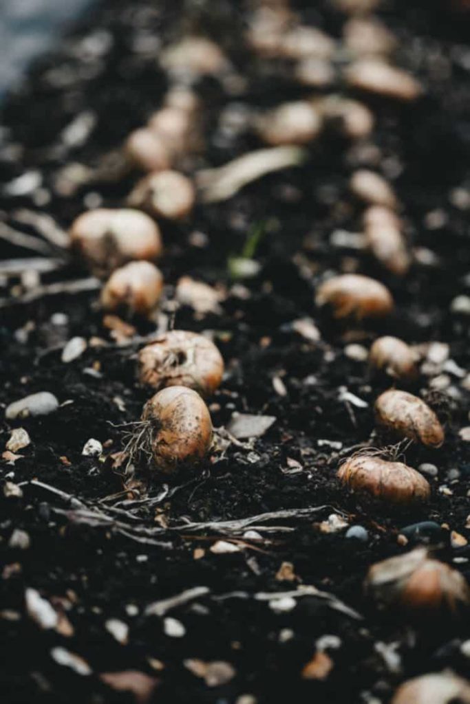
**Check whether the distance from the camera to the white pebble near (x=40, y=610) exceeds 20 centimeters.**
Yep

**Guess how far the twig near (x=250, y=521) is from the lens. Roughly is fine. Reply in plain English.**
Approximately 53 centimeters.

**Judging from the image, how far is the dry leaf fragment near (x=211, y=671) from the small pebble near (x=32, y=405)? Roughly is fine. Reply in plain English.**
Roughly 19 centimeters.

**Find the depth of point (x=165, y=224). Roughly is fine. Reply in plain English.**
75 centimeters, roughly.

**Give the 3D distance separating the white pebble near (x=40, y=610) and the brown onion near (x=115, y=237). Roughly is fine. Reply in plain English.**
Roughly 29 centimeters.

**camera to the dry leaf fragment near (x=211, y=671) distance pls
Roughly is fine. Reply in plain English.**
Maybe 48 centimeters.

